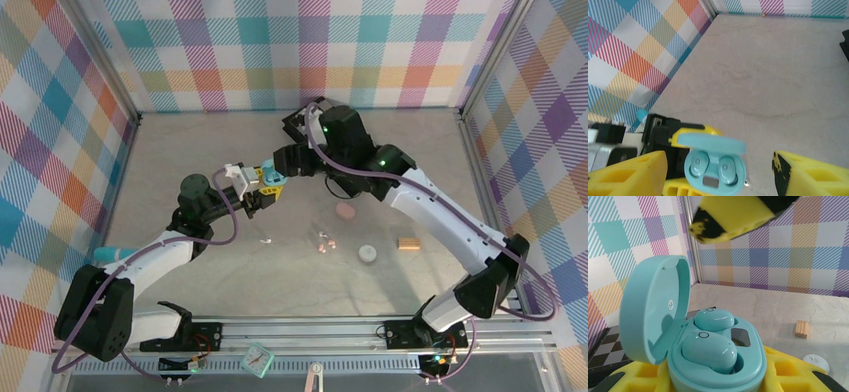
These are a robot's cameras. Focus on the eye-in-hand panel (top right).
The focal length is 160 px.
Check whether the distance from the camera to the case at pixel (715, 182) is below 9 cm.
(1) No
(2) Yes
(1) No

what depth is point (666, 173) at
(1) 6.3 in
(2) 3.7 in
(2) 3.7 in

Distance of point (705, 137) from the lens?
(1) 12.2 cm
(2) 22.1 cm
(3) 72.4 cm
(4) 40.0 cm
(1) 12.2 cm

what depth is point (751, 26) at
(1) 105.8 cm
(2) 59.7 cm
(2) 59.7 cm

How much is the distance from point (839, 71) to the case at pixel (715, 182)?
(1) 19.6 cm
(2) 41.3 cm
(2) 41.3 cm

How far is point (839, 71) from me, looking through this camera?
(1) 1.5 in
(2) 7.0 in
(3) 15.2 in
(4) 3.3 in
(3) 15.2 in

